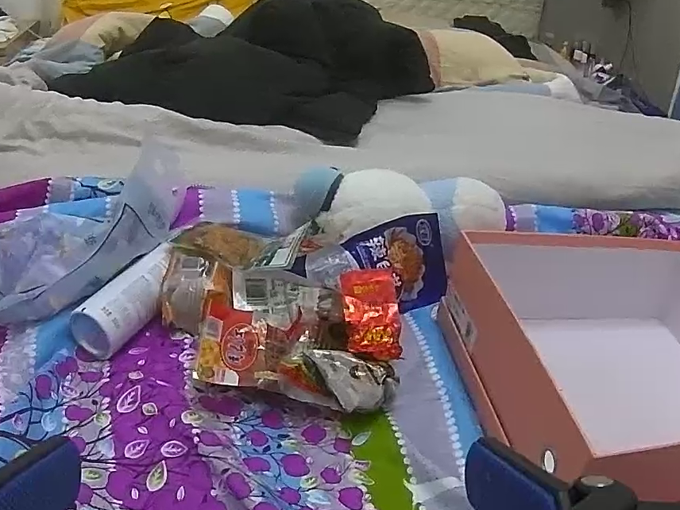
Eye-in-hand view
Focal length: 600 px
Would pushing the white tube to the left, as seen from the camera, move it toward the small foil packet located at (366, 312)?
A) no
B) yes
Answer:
A)
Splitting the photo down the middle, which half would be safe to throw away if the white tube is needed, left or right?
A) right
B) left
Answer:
A)
